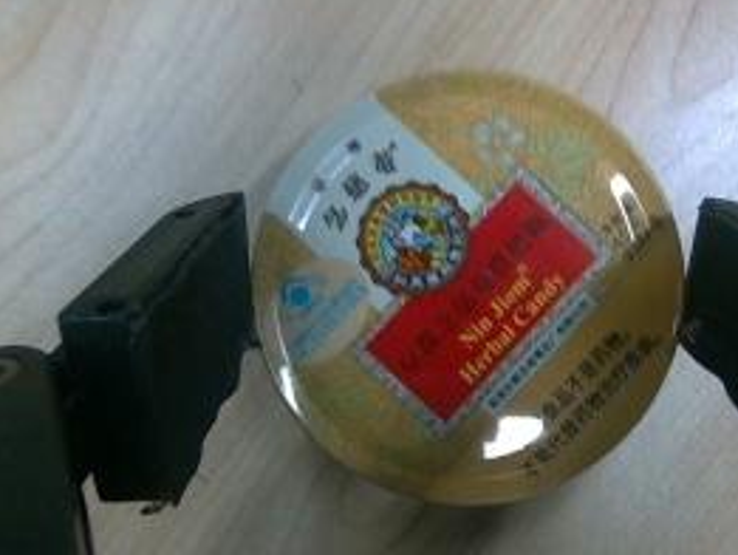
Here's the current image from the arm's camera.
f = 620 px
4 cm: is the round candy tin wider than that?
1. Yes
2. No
1
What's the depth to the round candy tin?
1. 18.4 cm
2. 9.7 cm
2
